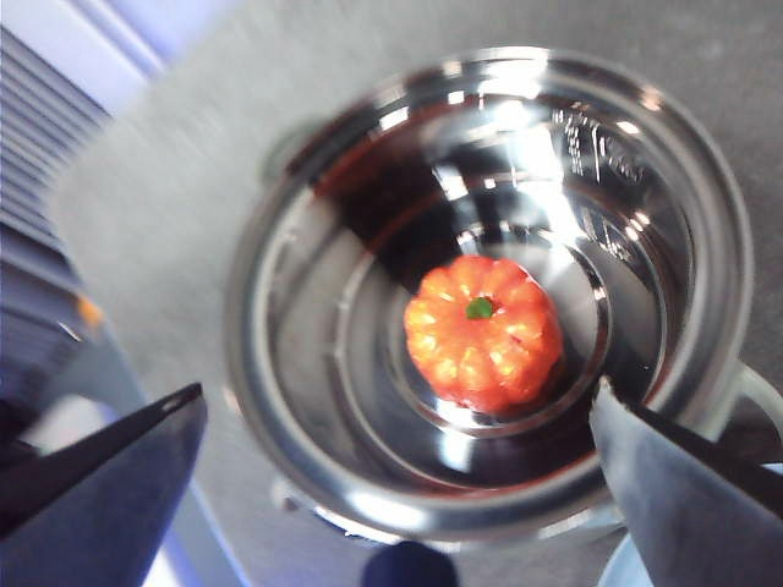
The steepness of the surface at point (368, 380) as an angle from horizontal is 53 deg.
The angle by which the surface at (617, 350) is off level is 25 deg.
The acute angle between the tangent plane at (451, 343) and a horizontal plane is 9 deg.
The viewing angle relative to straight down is 32 deg.
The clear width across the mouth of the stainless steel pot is 205 mm.
